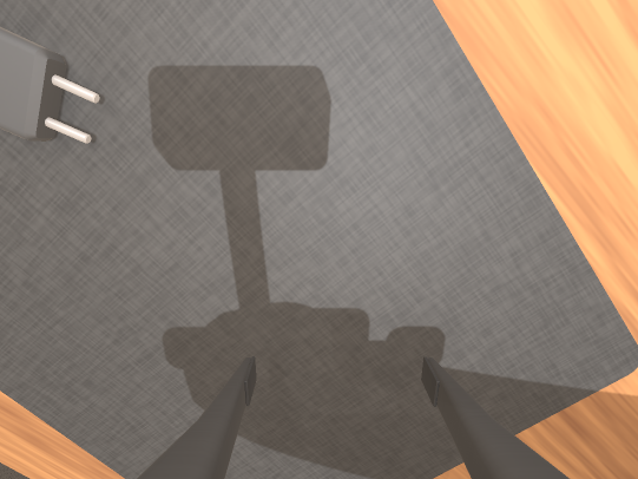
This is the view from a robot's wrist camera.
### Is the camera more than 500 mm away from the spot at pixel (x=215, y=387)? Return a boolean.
false

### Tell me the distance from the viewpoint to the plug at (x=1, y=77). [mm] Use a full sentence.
From where the picture was taken, the plug at (x=1, y=77) is about 131 mm away.

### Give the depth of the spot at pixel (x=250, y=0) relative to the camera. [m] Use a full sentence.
The spot at pixel (x=250, y=0) appears at a camera distance of 0.138 m.

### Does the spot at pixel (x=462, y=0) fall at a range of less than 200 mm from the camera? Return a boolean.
true

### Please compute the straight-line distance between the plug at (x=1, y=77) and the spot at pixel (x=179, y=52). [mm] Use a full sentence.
The vector from the plug at (x=1, y=77) to the spot at pixel (x=179, y=52) has a length of 73 mm.

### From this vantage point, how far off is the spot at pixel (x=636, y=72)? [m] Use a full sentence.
The distance between the lens and the spot at pixel (x=636, y=72) is 0.148 m.

